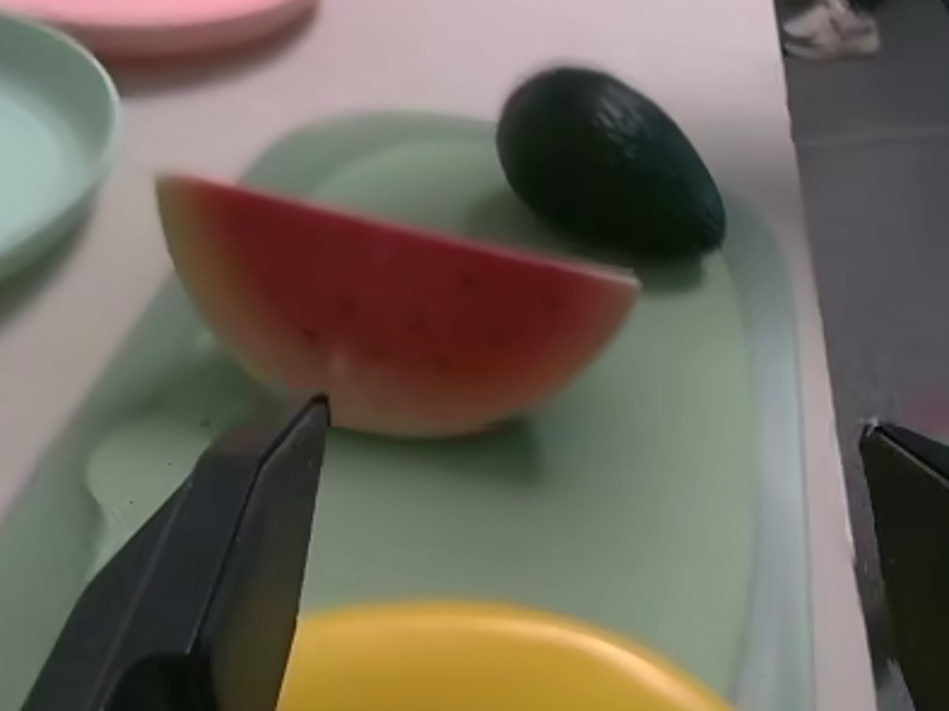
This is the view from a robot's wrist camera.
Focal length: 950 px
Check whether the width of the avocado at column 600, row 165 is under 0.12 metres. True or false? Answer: True
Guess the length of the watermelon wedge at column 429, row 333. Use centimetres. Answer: About 10.9 centimetres
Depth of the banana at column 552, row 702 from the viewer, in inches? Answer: About 7.8 inches
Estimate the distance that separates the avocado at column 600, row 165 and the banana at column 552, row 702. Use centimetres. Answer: About 20.3 centimetres
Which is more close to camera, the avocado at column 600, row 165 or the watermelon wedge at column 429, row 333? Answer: The watermelon wedge
